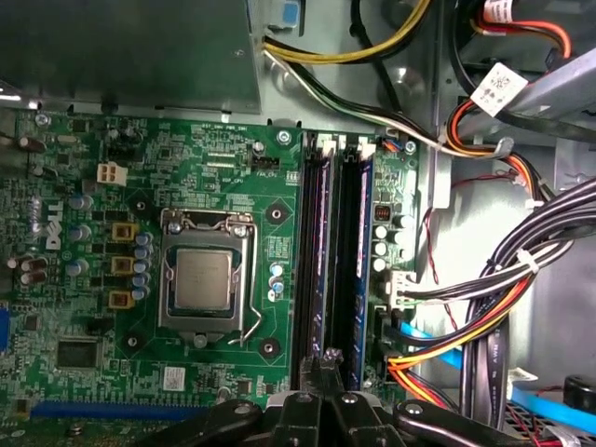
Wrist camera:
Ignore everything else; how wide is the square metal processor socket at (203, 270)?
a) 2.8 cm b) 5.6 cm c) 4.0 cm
a
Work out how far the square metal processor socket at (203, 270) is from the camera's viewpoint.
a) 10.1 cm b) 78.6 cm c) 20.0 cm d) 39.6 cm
c
